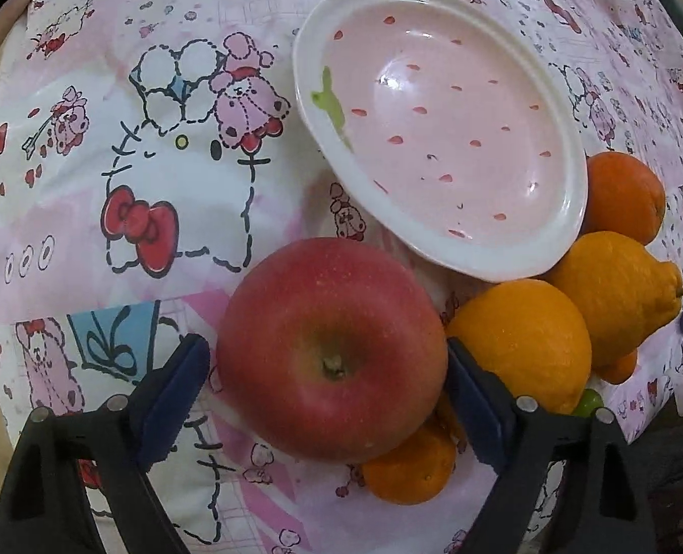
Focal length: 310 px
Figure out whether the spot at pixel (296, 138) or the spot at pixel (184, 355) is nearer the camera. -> spot at pixel (184, 355)
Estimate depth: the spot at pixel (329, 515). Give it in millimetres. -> 127
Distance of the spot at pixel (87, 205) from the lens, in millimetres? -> 109
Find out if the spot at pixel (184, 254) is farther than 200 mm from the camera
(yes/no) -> no
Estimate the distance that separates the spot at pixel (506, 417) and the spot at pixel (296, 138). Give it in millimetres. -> 136
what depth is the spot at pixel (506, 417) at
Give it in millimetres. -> 67
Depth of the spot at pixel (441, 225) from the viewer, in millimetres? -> 145
